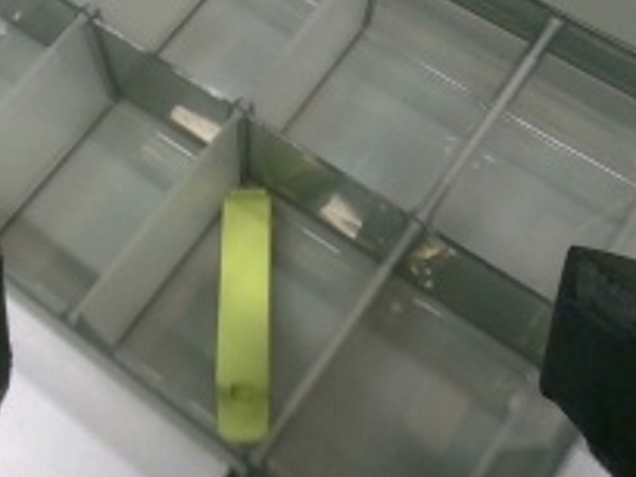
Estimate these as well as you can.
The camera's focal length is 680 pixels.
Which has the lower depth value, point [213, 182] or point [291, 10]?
Point [213, 182].

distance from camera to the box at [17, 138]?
6.4 inches.

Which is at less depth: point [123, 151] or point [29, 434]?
Point [29, 434].

